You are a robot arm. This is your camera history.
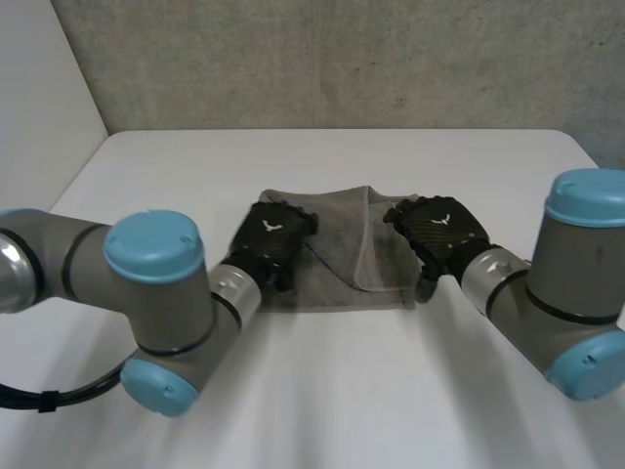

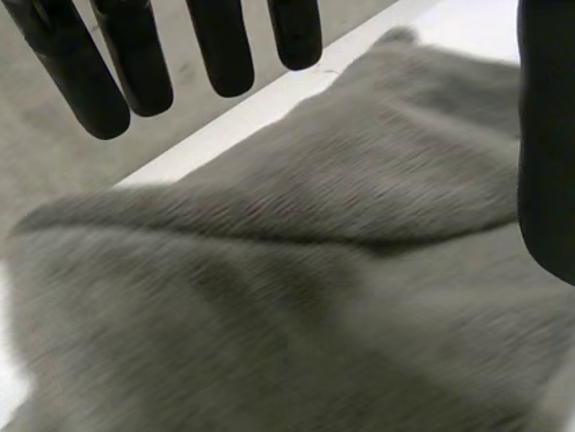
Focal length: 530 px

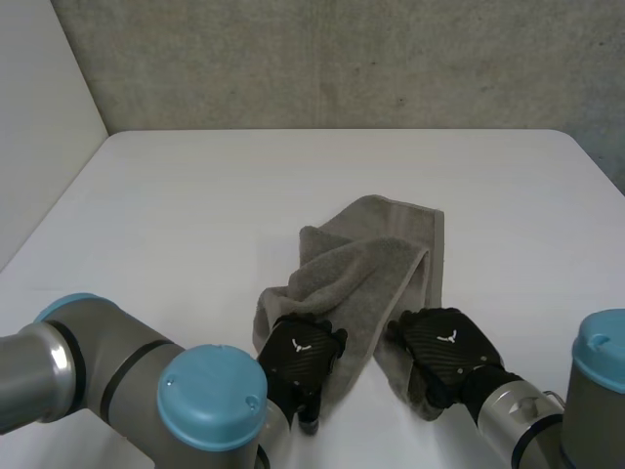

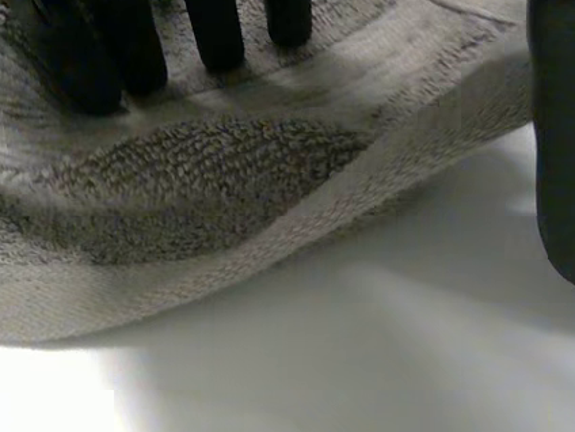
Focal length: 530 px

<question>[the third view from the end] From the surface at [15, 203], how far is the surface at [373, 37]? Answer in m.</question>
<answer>The vector from the surface at [15, 203] to the surface at [373, 37] has a length of 0.479 m.</answer>
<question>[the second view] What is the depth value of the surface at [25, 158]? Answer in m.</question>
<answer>From where the picture was taken, the surface at [25, 158] is about 0.582 m away.</answer>
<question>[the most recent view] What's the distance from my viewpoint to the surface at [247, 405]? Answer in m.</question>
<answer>The camera is separated from the surface at [247, 405] by 0.201 m.</answer>
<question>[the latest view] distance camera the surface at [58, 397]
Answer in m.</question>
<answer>The camera's distance to the surface at [58, 397] comes out to 0.213 m.</answer>
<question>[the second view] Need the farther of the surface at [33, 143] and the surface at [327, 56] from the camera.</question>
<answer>Measured from the camera, the farther of the surface at [33, 143] and the surface at [327, 56] is the surface at [327, 56].</answer>
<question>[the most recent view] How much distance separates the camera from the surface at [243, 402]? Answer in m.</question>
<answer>By my estimate, the surface at [243, 402] is 0.202 m from the camera.</answer>
